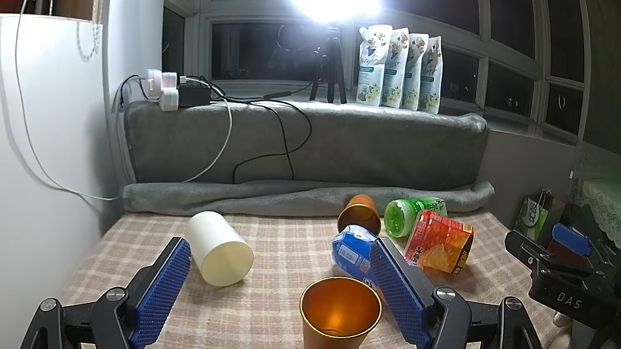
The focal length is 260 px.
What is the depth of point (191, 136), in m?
0.485
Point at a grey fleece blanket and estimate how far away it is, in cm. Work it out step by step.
Position in the image: (307, 146)
Endpoints: (300, 216), (308, 102)
Span in the image = sqrt((308 - 300)^2 + (216 - 102)^2) = 114 px
Real span: about 21.4 cm
Distance = focal length * real span / span in the image = 260 * 21.4 / 114 = 48.8 cm
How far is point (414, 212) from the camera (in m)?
0.400
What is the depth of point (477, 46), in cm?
109.4
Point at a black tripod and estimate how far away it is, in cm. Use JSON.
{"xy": [329, 69], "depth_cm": 52.4}
